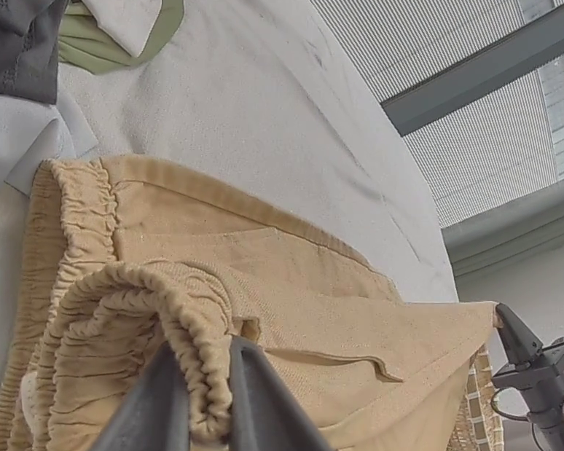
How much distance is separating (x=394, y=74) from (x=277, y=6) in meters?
0.92

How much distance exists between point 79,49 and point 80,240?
130 millimetres

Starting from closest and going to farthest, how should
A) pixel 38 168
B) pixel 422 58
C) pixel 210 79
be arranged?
pixel 38 168 < pixel 210 79 < pixel 422 58

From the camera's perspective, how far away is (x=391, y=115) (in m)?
1.44

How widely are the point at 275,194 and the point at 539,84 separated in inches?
59.16

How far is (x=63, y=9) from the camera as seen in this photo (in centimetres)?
14.5

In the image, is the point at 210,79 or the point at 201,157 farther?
the point at 210,79

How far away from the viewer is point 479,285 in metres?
1.98

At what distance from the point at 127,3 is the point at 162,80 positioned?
6.1cm

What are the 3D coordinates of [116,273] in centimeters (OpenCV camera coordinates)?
(-3.7, 1.2, 8.2)

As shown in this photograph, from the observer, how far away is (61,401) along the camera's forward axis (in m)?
0.09

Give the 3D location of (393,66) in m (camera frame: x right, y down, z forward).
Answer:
(0.434, -0.571, 1.330)

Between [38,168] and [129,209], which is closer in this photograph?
[38,168]

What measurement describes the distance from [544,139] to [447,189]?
19.38 inches

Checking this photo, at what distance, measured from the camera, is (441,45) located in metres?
1.27

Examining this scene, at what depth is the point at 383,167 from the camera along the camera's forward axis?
0.81 m

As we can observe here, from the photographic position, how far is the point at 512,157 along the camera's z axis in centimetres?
158.6

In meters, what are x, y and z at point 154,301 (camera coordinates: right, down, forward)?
(-0.027, 0.017, 0.081)

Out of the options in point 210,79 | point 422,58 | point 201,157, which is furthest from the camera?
point 422,58

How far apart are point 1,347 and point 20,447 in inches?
1.52

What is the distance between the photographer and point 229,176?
0.28 metres

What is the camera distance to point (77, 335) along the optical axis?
8.7cm
